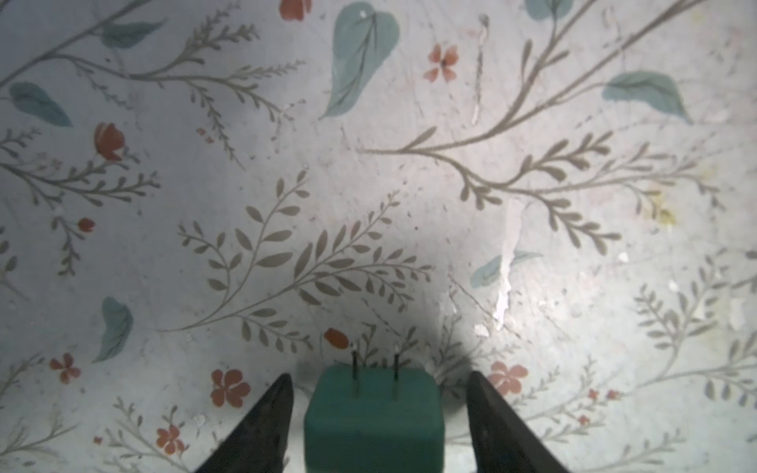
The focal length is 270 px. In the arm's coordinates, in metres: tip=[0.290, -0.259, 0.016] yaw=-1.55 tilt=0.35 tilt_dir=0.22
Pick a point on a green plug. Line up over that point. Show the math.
Green plug: at (373, 418)
Spot straight below the gripper: (376, 390)
Gap right in the image ~ 0.000 m
Gap up in the image ~ 0.004 m
Image right, in the arm's axes = (cos(yaw), sin(yaw)) = (cos(-1.55), sin(-1.55)) = (0.021, -1.000)
Image up, in the arm's axes = (-sin(yaw), cos(yaw)) = (1.000, 0.021)
Move = gap right * image right + gap up * image up = 0.000 * (0.021, -1.000) + 0.004 * (1.000, 0.021) = (0.004, 0.000) m
Target = tip + move = (0.290, -0.259) + (0.004, 0.000) = (0.294, -0.259) m
Distance to move = sqrt(0.004**2 + 0.000**2) = 0.004 m
Lined up before the move (within 0.02 m)? 0.004 < 0.02, so yes
